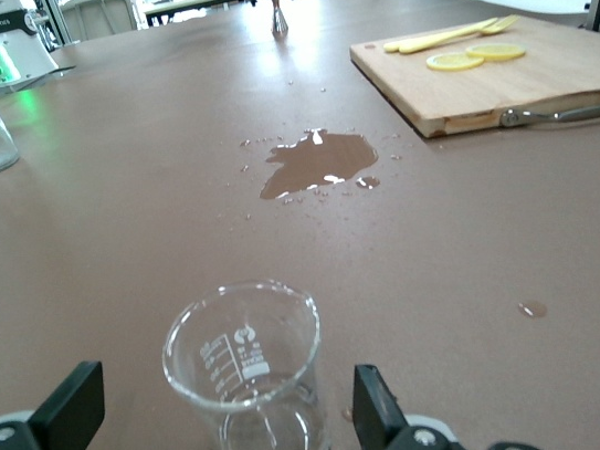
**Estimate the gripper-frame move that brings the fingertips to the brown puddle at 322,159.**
right by 6.5 centimeters, up by 8.5 centimeters, forward by 20.9 centimeters

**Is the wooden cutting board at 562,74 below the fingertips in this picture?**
no

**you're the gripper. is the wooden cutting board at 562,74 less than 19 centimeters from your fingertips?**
no

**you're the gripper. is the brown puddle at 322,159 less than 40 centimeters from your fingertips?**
yes

